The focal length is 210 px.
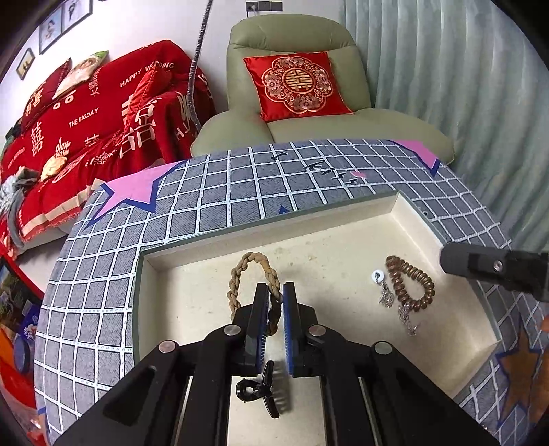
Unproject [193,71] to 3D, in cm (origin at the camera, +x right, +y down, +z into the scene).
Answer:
(-27.5, -53.7, 50.1)

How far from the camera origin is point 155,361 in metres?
0.057

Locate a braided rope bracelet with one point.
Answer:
[252, 261]

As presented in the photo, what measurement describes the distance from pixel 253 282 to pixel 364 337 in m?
0.106

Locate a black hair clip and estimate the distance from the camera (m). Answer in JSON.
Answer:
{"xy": [263, 388], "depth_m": 0.111}

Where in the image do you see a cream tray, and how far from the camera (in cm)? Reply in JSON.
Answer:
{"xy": [275, 220], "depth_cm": 19.5}

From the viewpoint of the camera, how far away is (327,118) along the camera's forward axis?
29.45 inches

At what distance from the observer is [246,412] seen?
111mm

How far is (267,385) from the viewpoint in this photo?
11.5cm

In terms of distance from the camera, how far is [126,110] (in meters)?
0.872

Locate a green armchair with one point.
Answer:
[309, 51]

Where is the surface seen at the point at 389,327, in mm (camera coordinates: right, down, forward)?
(95, 78, 148)

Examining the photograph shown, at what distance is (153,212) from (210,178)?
0.100 m

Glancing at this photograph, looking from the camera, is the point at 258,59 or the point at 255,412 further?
the point at 258,59

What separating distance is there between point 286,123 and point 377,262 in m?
0.720

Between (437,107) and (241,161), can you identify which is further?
(437,107)

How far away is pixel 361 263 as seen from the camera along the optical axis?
0.631ft

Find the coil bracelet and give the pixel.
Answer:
[412,285]

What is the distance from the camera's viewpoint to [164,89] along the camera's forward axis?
0.712 meters

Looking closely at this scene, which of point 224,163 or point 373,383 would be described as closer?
point 373,383

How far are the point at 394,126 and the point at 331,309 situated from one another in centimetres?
83.7

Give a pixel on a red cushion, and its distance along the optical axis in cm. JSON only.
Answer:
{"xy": [297, 84], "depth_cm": 73.0}

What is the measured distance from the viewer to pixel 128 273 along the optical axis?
0.635ft
